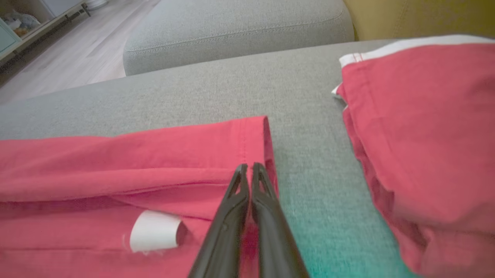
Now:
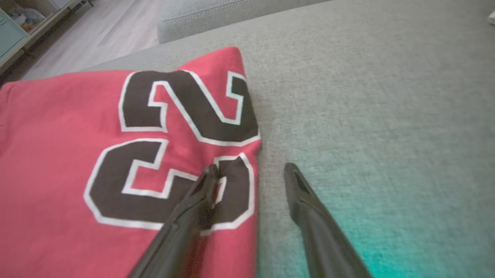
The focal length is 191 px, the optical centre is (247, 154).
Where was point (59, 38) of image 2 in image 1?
[52, 44]
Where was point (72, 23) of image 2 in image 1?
[67, 31]
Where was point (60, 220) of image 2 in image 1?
out of view
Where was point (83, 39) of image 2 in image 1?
[75, 47]
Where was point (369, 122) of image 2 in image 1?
hidden
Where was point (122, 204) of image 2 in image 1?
out of view
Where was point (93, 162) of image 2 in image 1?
out of view
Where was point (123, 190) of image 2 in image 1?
out of view
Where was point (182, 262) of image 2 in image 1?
on the gripper
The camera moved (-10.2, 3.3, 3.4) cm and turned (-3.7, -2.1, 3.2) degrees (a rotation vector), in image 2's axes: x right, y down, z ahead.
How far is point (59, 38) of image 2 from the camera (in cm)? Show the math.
Match in image 1: (52, 44)
Lens distortion: too large to triangulate
Depth ≈ 172.7 cm
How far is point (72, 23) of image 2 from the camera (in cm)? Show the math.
Match in image 1: (67, 31)
Lens distortion: too large to triangulate
Depth ≈ 188.2 cm
